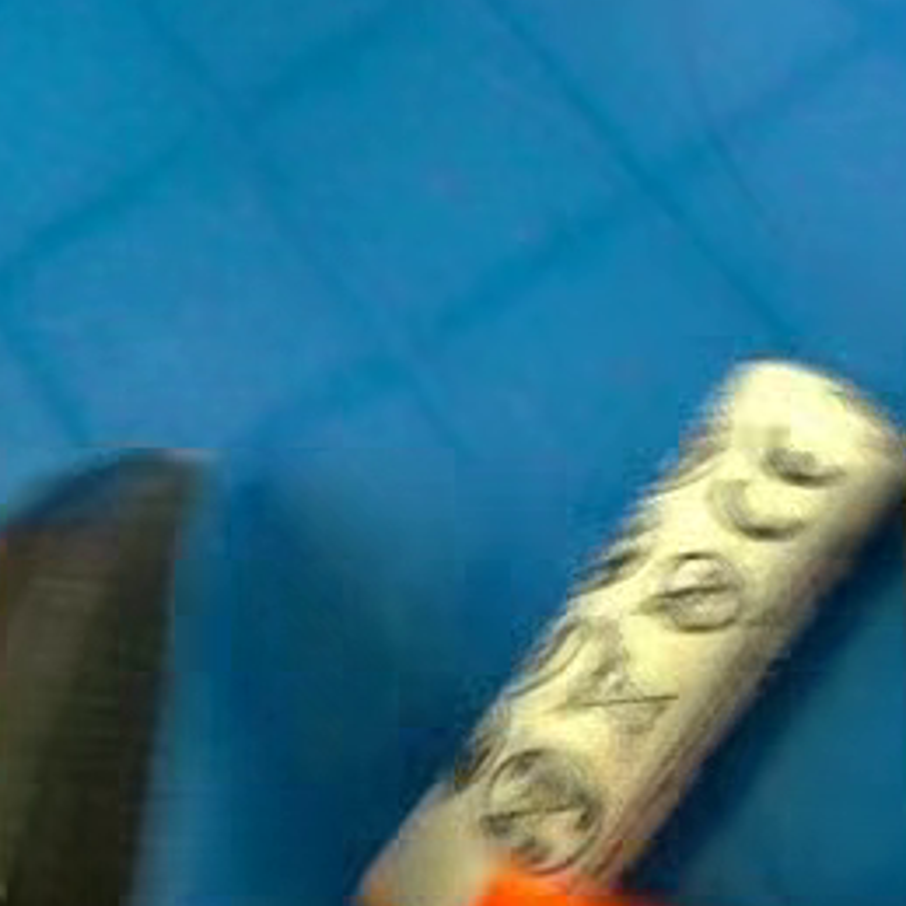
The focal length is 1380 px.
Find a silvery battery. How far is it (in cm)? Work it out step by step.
Pixel: (788, 470)
Endpoints: (556, 624), (715, 739)
Size in the image = √((715 - 556)² + (739 - 624)²) = 196 px
True size ≈ 1.3 cm
Depth = focal length · true size / size in the image = 1380 · 1.3 / 196 = 9.2 cm
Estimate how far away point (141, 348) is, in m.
0.120
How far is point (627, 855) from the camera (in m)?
0.095
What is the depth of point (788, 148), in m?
0.118
